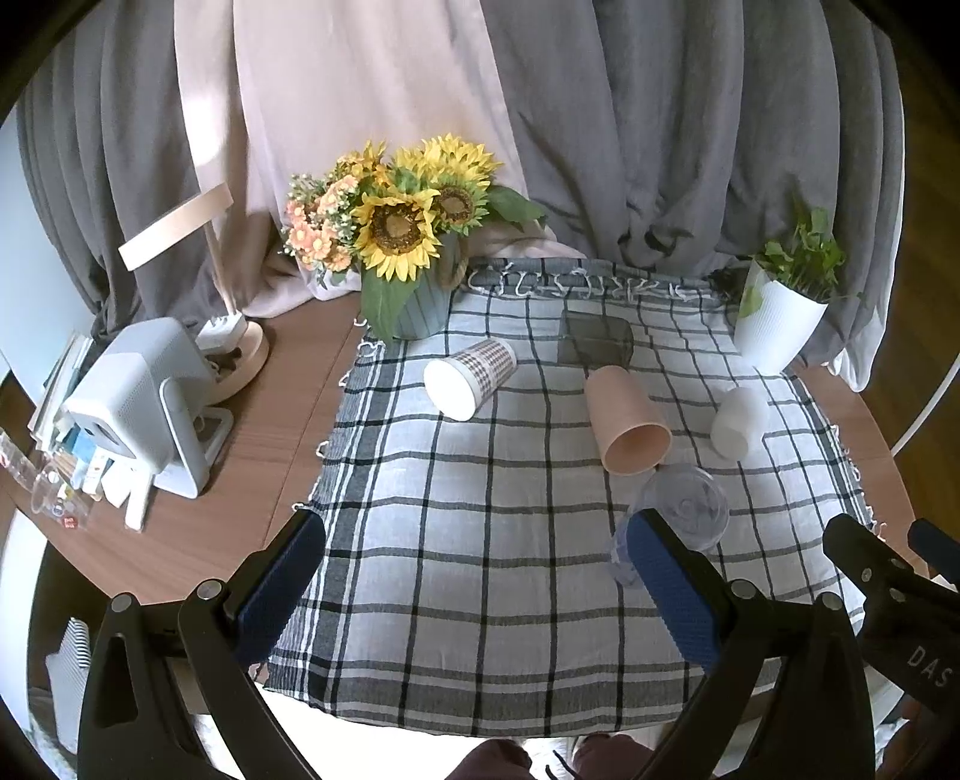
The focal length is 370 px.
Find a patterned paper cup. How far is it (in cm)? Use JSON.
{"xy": [471, 378], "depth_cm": 38.2}
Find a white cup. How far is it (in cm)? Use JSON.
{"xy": [738, 420], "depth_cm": 33.0}
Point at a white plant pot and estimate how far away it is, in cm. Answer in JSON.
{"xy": [777, 327], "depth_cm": 39.0}
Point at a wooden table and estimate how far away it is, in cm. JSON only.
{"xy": [258, 456], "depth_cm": 40.1}
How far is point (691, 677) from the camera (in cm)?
21.4
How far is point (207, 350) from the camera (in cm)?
47.1
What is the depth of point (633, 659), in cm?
23.8
